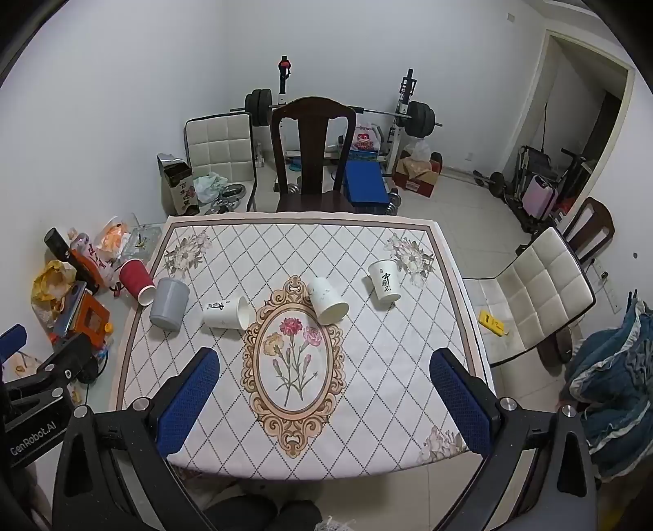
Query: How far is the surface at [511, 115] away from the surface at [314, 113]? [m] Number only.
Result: 2.359
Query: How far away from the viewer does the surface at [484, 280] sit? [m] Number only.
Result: 1.029
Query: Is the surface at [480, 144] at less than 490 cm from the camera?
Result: Yes
